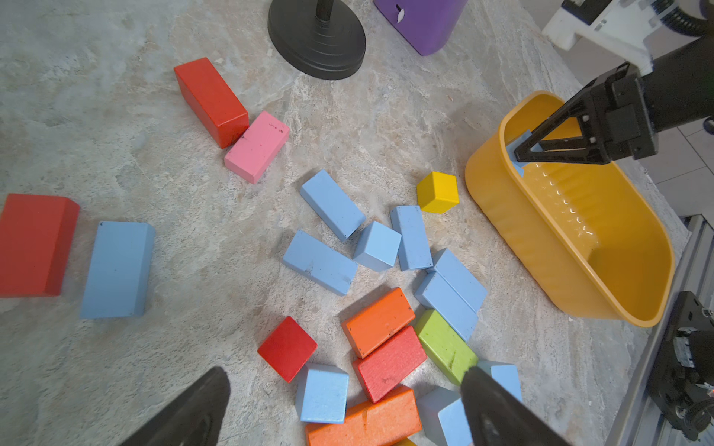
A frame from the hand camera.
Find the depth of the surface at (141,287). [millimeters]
~166mm

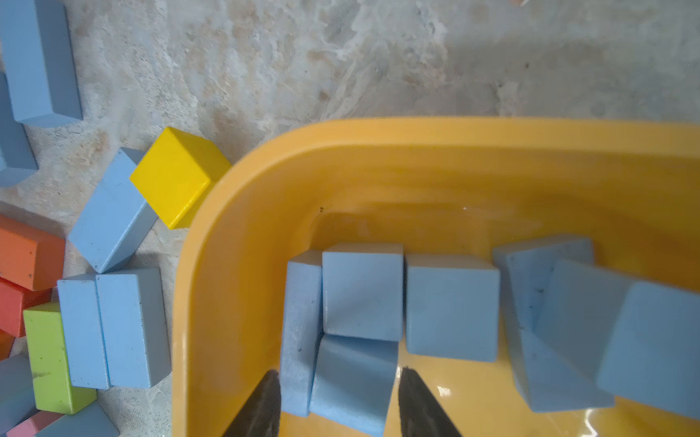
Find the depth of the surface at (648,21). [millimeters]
~107mm

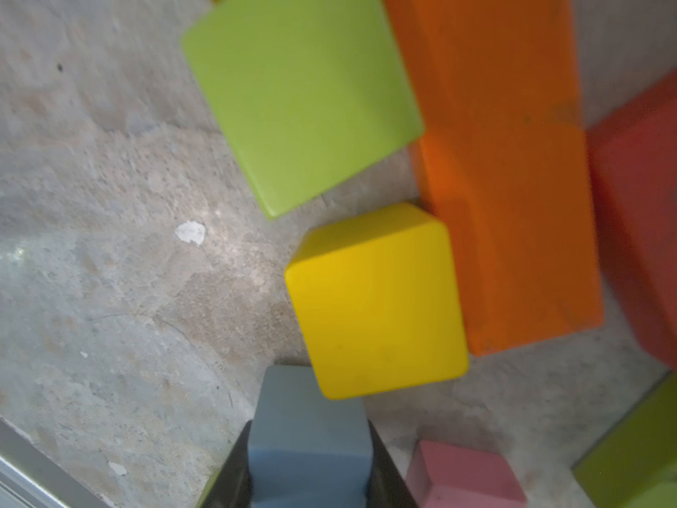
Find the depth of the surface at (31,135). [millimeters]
~79mm

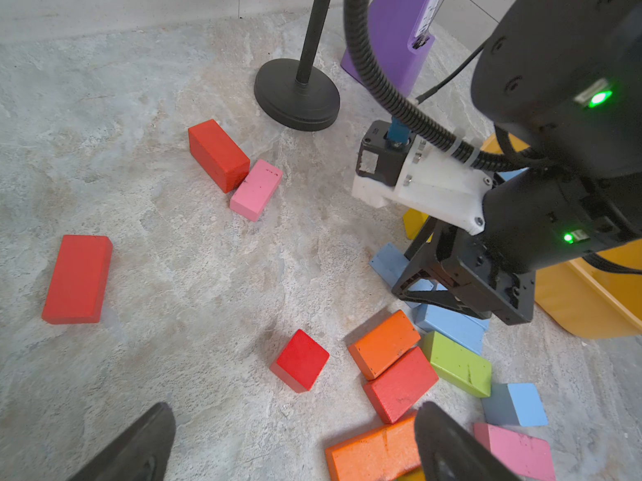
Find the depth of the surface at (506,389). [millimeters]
~231mm

